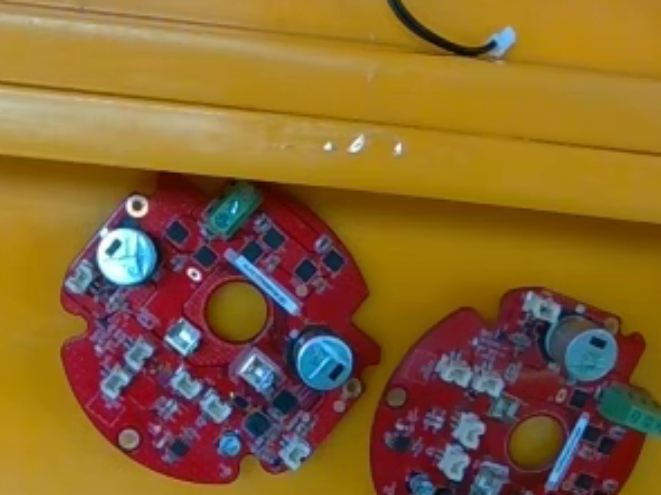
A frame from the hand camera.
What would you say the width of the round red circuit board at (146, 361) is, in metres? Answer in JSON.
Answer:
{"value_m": 0.090}
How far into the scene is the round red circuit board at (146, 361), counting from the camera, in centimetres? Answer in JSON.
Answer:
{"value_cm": 26.0}
